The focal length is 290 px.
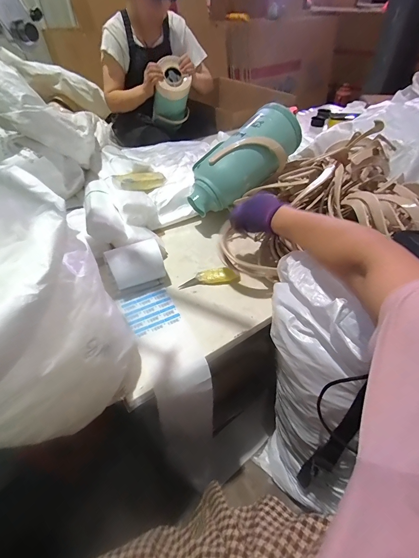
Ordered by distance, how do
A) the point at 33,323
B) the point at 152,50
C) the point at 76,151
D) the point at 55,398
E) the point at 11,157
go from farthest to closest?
the point at 152,50 → the point at 76,151 → the point at 11,157 → the point at 55,398 → the point at 33,323

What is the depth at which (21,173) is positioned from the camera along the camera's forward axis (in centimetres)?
43.8

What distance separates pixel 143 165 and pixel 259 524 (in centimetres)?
87.1

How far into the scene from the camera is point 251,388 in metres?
0.90

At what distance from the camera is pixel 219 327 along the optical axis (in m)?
0.61

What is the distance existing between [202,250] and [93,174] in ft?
1.58

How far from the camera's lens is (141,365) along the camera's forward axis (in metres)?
0.54

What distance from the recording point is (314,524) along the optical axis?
380 mm

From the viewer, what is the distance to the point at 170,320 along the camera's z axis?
0.62 metres

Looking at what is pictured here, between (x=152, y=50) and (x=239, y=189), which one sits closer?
(x=239, y=189)

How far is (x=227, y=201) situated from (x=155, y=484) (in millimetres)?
866

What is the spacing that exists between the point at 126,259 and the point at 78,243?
0.17 meters

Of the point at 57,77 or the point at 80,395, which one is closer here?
the point at 80,395

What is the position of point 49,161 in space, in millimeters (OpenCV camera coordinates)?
(-421, -309, 761)

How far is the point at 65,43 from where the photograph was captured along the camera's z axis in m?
2.04

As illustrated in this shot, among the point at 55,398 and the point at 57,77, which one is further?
the point at 57,77

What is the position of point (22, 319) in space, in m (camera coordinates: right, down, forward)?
(-0.210, 0.046, 0.326)

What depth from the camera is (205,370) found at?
559mm

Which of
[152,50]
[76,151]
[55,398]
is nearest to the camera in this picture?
[55,398]

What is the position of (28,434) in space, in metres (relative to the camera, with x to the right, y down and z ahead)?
(-0.246, 0.212, 0.394)

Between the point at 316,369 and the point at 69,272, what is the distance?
1.404ft

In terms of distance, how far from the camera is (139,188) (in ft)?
2.75

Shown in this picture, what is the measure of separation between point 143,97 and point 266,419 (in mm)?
1334
